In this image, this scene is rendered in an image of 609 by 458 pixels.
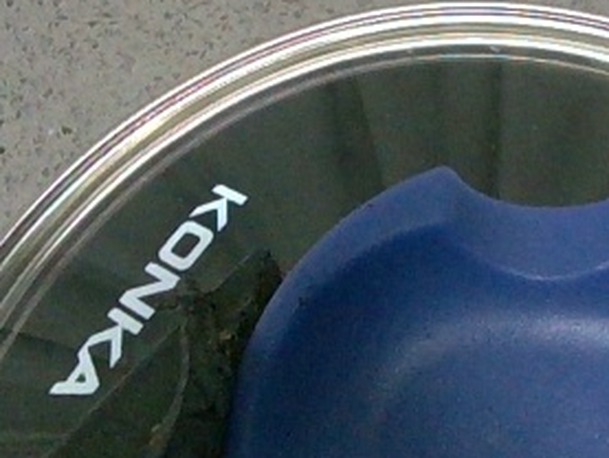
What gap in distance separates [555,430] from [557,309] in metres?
0.01

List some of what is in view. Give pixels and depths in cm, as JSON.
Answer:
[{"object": "blue knob", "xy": [557, 445], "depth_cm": 8.4}]

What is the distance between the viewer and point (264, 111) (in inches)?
5.80

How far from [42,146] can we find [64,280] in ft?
0.43

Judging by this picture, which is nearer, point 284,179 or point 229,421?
point 229,421

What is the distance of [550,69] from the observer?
0.481 ft

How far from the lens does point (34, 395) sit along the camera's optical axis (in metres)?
0.14

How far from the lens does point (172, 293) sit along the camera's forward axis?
141mm

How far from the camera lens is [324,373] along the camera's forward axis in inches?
3.37

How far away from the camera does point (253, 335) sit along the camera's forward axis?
8.5 cm

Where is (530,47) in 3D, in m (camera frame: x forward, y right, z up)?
(0.146, 0.039, 0.031)

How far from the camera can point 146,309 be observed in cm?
14.1

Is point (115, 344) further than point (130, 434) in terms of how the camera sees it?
Yes

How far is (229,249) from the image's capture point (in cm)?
14.3

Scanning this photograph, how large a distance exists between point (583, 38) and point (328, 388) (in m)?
0.09

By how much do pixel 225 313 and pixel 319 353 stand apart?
0.01 meters

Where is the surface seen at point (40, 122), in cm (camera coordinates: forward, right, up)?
(26.6, -7.5, 3.1)
